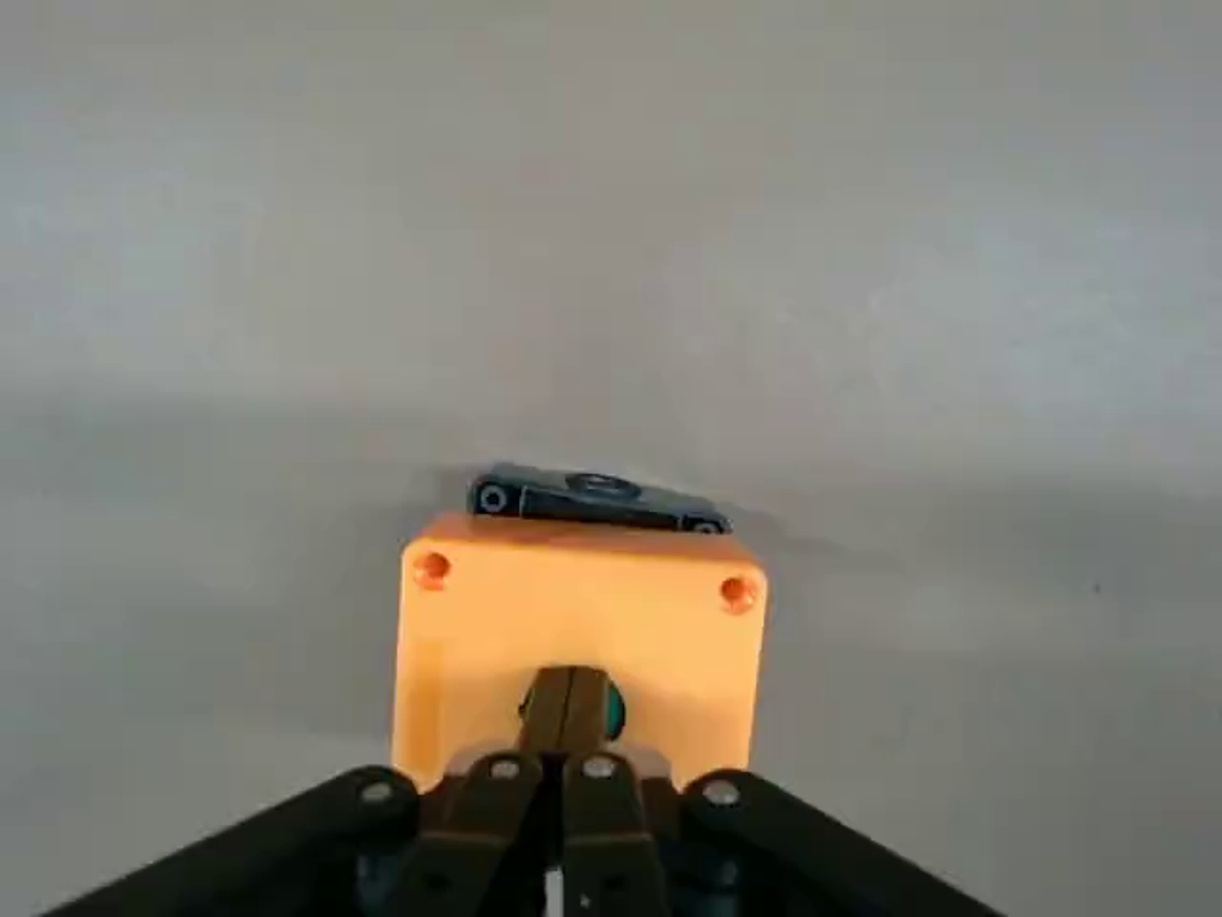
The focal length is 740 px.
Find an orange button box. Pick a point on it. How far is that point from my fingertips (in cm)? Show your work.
Where the fingertips would meet: at (575, 709), depth ≈ 15.6 cm
Orange button box: at (579, 623), depth ≈ 15.4 cm
Forward = object depth - fingertip depth = 15.4 - 15.6 = -0.2 cm
Right of the fingertips ≈ 0.1 cm
Down from the fingertips ≈ -1.9 cm
Distance = √(forward² + right² + down²) = √((-0.2)² + 0.1² + (-1.9)²) = 1.9 cm
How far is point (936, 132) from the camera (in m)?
0.219
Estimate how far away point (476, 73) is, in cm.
21.3
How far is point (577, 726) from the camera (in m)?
0.126
